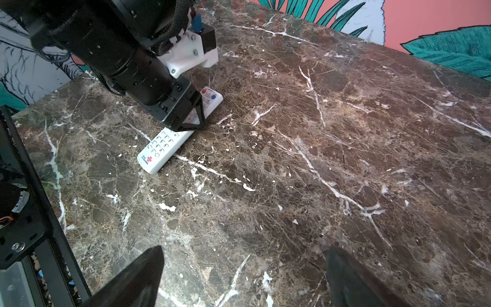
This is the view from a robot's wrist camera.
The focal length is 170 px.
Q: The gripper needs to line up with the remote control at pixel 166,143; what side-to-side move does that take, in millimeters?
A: left by 133 millimeters
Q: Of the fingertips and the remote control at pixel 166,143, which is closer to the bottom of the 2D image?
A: the fingertips
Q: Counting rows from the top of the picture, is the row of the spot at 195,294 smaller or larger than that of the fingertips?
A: larger
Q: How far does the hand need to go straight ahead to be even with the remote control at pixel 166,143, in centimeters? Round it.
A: about 22 centimeters
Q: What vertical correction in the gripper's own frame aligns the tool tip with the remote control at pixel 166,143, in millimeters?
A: down by 27 millimeters
